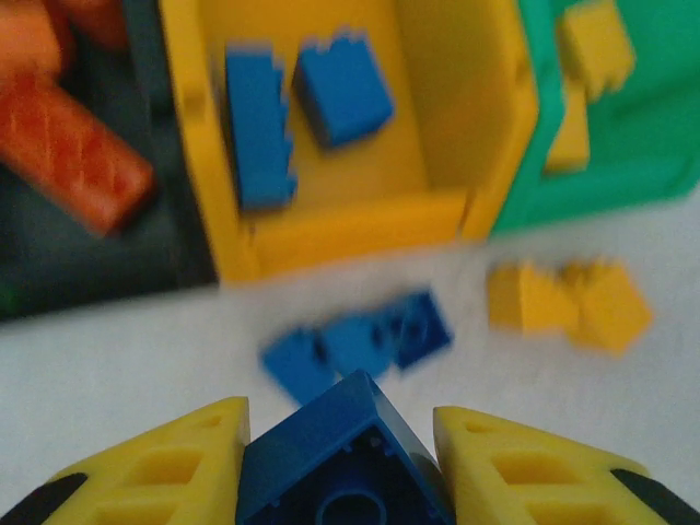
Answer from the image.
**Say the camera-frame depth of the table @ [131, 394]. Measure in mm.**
The table @ [131, 394] sits about 196 mm away.

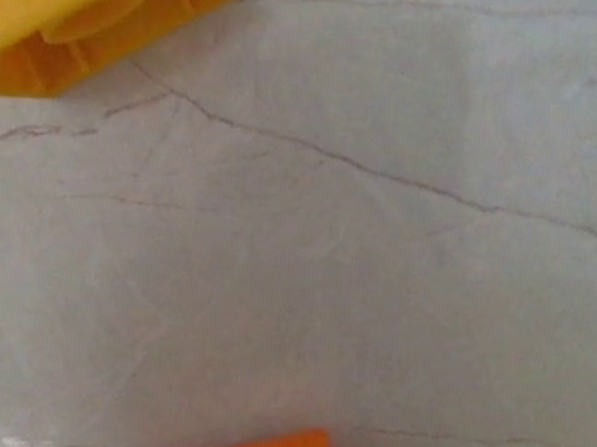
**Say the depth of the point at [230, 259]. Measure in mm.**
The point at [230, 259] sits about 102 mm away.

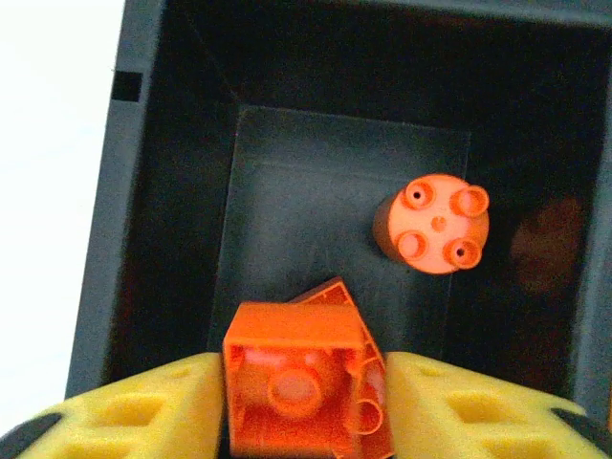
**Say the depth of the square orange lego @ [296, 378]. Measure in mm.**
The square orange lego @ [296, 378] sits about 87 mm away.

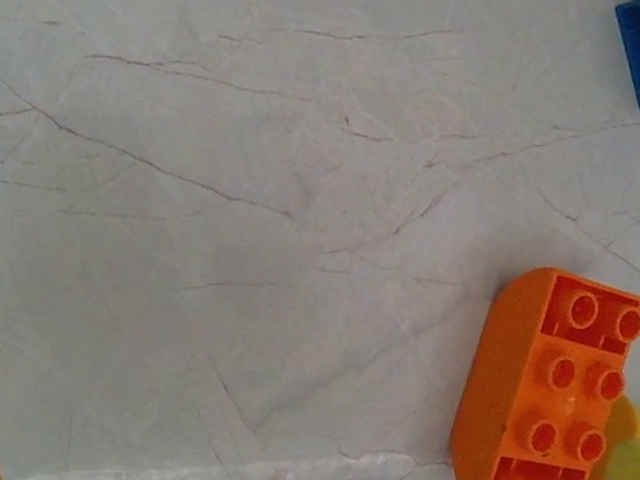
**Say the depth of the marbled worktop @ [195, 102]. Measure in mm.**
The marbled worktop @ [195, 102] sits about 131 mm away.

